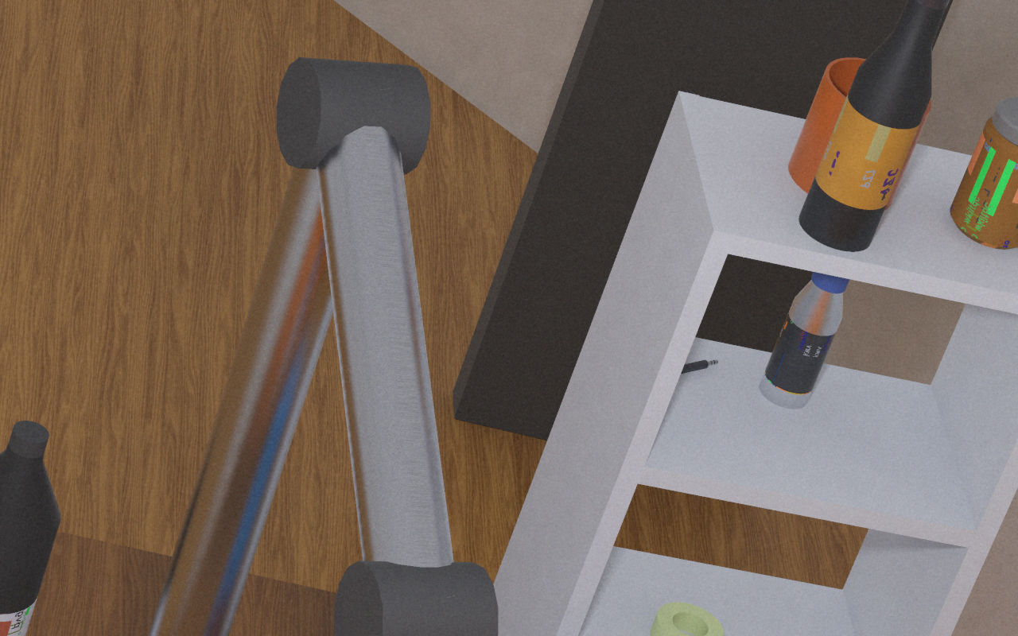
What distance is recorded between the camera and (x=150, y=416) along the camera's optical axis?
5.674m

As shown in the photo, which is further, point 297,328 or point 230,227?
point 230,227

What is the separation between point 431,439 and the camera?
3073 mm

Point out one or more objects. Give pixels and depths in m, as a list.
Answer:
- plug [697,366]: 3.532 m

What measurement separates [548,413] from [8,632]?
241.3cm

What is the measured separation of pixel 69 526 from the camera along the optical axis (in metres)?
5.417

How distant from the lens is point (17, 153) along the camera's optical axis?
20.086ft

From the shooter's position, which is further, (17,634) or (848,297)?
(848,297)

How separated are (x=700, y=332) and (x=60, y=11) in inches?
49.70

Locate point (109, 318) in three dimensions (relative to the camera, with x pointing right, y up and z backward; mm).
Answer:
(-549, -1, -5841)

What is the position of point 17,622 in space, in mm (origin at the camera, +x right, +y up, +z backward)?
(-407, -252, -3523)

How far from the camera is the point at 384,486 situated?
304.2 centimetres

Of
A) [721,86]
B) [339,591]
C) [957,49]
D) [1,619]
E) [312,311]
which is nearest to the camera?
[339,591]

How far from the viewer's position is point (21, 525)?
3464mm

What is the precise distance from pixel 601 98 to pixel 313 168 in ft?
8.007

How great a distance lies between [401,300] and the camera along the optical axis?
3114 mm

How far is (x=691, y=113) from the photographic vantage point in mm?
3419

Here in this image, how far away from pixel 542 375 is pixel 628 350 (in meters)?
2.416
